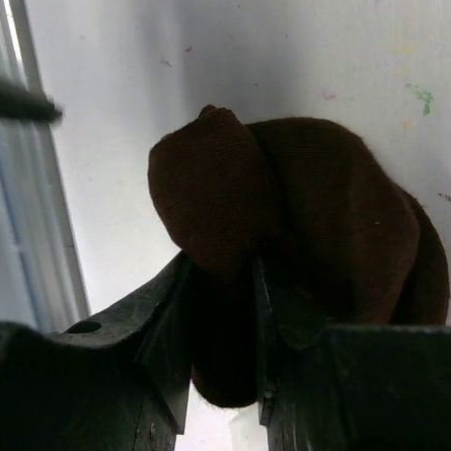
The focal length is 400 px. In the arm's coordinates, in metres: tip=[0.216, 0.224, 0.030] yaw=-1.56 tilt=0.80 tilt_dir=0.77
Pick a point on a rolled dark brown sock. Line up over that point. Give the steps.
Rolled dark brown sock: at (313, 208)
Going straight down, the gripper lands at: (258, 236)
Gap right in the picture ≈ 0.035 m
Gap up in the picture ≈ 0.027 m
Picture right, in the arm's axes = (cos(yaw), sin(yaw)) = (cos(-1.56), sin(-1.56)) = (0.011, -1.000)
Picture up, in the arm's axes = (-sin(yaw), cos(yaw)) = (1.000, 0.011)
Move = gap right × picture right + gap up × picture up = 0.035 × (0.011, -1.000) + 0.027 × (1.000, 0.011) = (0.027, -0.035) m
Goal = tip + move = (0.216, 0.224) + (0.027, -0.035) = (0.243, 0.189) m
Length of the move = √(0.027² + (-0.035)²) = 0.044 m
Lined up already (within 0.02 m)? 0.044 ≥ 0.02, so no
